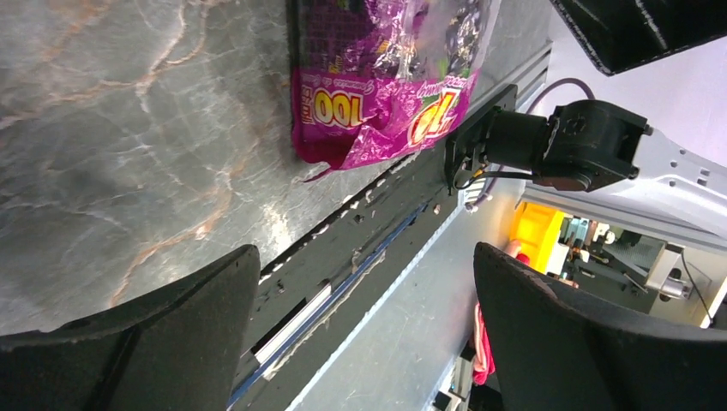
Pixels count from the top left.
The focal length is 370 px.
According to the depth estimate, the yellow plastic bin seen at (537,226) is 30.6 inches from the camera.
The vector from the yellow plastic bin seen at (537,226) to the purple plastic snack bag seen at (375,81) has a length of 28.3 inches.
